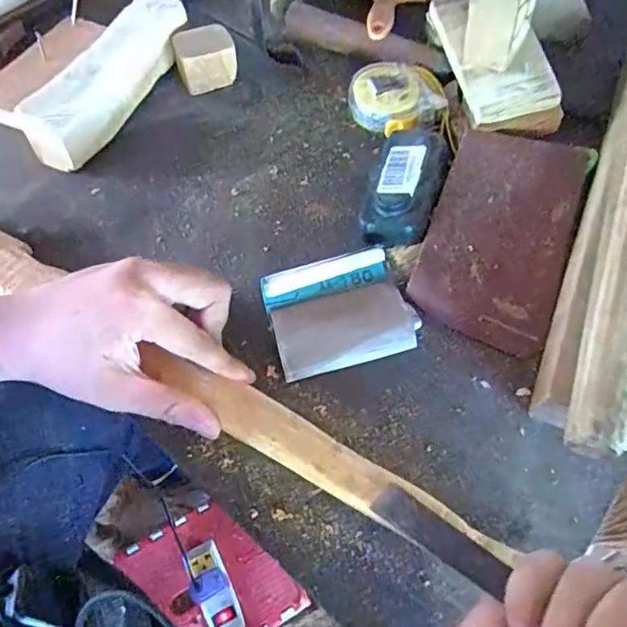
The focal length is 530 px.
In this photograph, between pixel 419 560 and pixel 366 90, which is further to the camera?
pixel 366 90

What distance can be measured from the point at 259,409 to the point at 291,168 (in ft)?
0.699

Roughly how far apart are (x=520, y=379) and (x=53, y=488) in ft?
1.462

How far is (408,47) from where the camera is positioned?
47.3 cm

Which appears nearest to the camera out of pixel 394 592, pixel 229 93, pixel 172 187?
pixel 394 592

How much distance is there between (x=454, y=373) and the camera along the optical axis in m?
0.348

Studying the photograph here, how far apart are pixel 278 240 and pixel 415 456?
7.27 inches

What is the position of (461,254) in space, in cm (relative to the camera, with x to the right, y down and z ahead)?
(10.4, -4.2, 37.4)

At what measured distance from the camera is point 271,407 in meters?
0.318

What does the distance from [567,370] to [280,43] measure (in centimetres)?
39.8

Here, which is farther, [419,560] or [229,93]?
[229,93]

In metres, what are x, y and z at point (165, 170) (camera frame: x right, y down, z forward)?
(-0.121, -0.117, 0.434)

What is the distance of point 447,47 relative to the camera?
1.457 feet

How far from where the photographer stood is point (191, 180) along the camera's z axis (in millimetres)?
427

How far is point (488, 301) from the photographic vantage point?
0.366 m

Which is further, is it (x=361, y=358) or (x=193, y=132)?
(x=193, y=132)

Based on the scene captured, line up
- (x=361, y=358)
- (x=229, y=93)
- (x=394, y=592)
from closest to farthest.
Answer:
(x=394, y=592)
(x=361, y=358)
(x=229, y=93)

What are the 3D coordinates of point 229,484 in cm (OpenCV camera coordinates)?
(-5.0, 10.1, 31.4)

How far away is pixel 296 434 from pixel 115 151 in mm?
294

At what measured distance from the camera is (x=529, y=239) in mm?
385

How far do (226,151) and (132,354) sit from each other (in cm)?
21.5

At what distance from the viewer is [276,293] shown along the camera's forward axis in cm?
36.0

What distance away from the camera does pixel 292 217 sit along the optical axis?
41.2 cm
